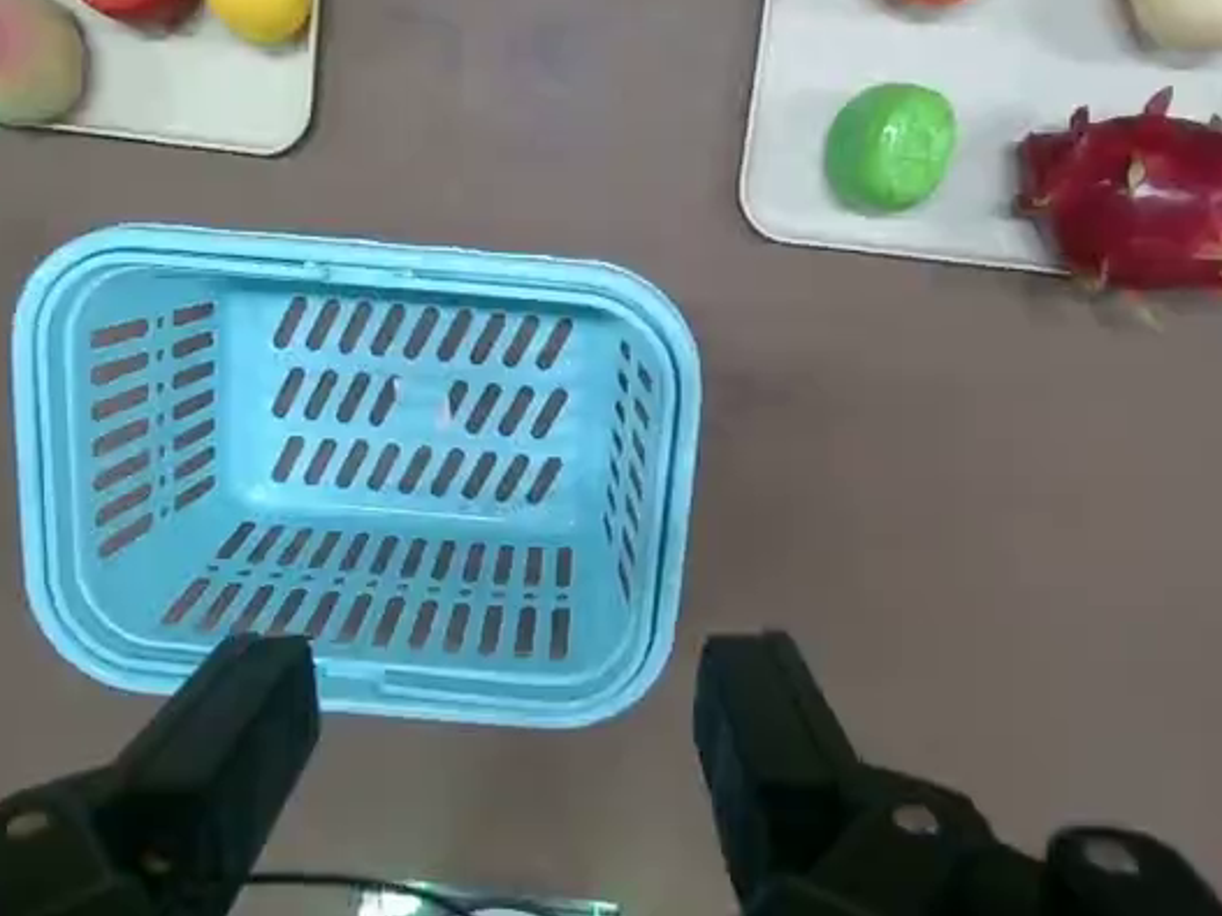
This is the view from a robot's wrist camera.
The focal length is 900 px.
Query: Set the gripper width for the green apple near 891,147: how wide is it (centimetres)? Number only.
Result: 7.4
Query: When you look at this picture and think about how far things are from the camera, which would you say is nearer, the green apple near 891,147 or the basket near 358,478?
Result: green apple
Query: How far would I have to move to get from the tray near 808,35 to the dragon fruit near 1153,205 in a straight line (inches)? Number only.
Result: 8.4
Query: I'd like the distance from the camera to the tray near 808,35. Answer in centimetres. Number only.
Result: 54.2
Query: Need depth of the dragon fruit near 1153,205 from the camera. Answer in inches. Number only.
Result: 18.7
